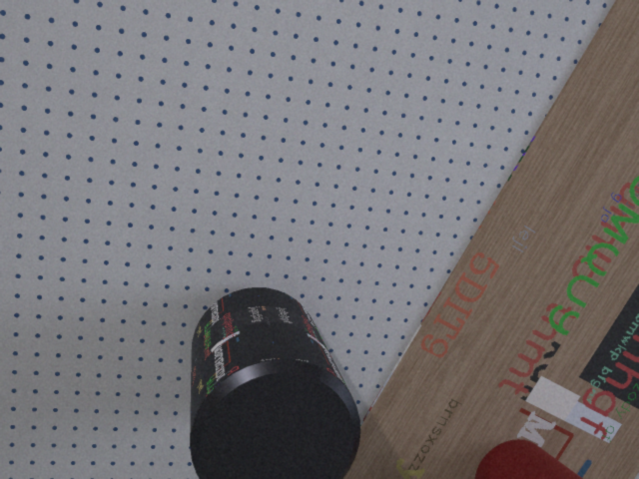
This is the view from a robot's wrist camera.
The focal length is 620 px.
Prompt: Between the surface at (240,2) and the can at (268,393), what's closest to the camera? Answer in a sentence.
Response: Of the surface at (240,2) and the can at (268,393), the camera is closer to the can at (268,393).

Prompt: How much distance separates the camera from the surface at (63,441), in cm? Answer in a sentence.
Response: The distance from the camera to the surface at (63,441) is 35.9 cm.

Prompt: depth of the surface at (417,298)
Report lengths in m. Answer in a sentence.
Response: From the viewpoint of this photo, the surface at (417,298) is 0.382 m away.

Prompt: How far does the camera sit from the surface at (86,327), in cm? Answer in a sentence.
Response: The surface at (86,327) lies at roughly 34.7 cm from the camera.

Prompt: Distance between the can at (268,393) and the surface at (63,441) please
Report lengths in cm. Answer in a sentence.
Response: The 3D distance between the can at (268,393) and the surface at (63,441) comes to 17.2 cm.

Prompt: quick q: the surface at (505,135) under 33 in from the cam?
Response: yes

